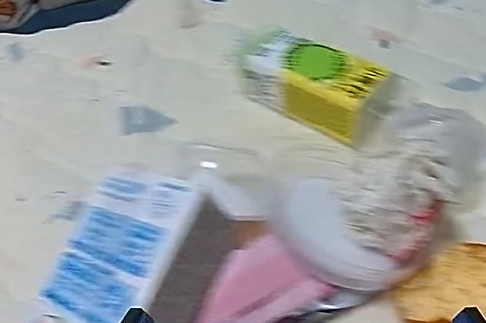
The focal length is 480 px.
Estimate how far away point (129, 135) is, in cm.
34.3
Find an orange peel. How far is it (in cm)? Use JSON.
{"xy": [458, 284], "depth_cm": 24.0}
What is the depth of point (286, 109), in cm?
35.3
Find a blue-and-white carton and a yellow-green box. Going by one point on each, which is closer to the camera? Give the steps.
Blue-and-white carton: pixel (113, 261), depth: about 20.0 cm
Yellow-green box: pixel (325, 85), depth: about 32.1 cm
Depths: 20.0 < 32.1
Closer to the camera: blue-and-white carton
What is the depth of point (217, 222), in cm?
21.7
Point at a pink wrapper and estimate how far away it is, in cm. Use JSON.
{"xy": [246, 292], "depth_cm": 22.6}
